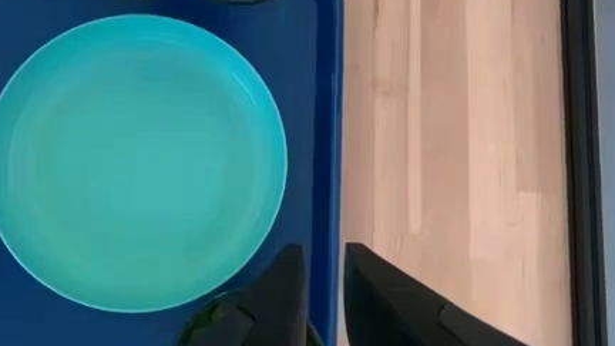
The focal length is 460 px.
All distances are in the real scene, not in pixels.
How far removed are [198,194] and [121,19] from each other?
16.4 cm

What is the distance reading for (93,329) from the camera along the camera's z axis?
387 mm

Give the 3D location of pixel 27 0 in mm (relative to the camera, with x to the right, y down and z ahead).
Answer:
(-260, -160, 415)

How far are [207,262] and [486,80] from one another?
12.70 inches

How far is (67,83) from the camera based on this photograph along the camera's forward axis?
398 mm

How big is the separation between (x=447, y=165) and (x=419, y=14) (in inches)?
6.01

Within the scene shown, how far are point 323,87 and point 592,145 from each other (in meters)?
0.27

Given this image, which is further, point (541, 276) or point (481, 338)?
point (541, 276)

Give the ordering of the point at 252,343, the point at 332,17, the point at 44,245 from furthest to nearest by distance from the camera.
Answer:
the point at 332,17 → the point at 44,245 → the point at 252,343

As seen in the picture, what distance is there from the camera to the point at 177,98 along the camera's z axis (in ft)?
1.36

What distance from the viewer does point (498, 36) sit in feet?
1.59

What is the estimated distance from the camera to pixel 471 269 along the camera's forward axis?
0.45 metres

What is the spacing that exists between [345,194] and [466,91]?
159 mm

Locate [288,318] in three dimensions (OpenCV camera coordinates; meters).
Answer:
(-0.003, 0.022, 0.069)

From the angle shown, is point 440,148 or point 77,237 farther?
point 440,148

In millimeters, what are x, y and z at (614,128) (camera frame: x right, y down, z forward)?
(835, -119, 1331)

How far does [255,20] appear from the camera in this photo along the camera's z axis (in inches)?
17.57

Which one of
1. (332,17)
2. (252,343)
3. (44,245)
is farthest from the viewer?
(332,17)

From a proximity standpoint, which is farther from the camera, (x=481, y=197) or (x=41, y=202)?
(x=481, y=197)

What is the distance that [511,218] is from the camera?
460 millimetres

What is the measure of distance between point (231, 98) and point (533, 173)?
0.30m

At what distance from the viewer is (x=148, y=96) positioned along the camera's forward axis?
1.350 ft

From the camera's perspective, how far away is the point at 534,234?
1.512 feet
